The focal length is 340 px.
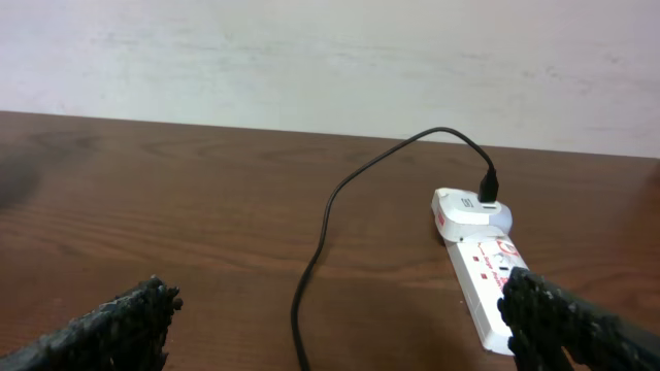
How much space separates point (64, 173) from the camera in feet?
1.510

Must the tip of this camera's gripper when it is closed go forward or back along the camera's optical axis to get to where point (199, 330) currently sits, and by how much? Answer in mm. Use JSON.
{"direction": "forward", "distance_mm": 172}

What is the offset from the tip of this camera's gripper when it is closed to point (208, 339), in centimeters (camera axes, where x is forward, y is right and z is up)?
(16.6, -9.2, -8.7)

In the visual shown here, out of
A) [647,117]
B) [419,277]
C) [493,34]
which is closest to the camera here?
[419,277]

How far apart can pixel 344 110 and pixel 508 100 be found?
278 mm

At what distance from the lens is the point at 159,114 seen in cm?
61.8

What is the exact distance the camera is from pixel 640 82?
0.532 meters

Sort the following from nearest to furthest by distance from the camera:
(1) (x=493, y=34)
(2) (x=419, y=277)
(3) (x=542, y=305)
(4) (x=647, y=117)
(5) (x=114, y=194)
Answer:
(3) (x=542, y=305) → (2) (x=419, y=277) → (5) (x=114, y=194) → (1) (x=493, y=34) → (4) (x=647, y=117)

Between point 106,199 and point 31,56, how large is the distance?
15.08 inches

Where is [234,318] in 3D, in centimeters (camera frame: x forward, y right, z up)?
(27.7, -7.7, -11.2)

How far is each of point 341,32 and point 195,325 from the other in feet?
1.495

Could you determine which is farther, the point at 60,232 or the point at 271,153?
the point at 271,153

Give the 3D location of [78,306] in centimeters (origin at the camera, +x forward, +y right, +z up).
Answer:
(28.0, -21.0, -10.4)

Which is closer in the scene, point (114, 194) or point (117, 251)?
point (117, 251)

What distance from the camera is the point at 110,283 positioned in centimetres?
30.2

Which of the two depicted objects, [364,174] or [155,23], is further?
[155,23]

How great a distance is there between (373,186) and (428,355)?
0.247 metres

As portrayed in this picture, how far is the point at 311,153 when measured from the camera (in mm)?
544

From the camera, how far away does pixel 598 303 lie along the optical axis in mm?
308

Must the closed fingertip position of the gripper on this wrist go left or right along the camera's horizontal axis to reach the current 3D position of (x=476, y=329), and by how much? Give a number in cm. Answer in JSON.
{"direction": "right", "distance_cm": 12.4}

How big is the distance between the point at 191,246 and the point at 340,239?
15.8cm

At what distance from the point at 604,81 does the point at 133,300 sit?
70.1cm

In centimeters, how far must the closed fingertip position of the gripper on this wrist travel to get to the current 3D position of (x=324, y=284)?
22.5

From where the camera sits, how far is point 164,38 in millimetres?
547

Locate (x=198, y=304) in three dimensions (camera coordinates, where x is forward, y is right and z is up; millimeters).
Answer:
(287, -111, -104)

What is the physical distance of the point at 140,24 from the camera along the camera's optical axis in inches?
21.20

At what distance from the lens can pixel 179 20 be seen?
0.530m
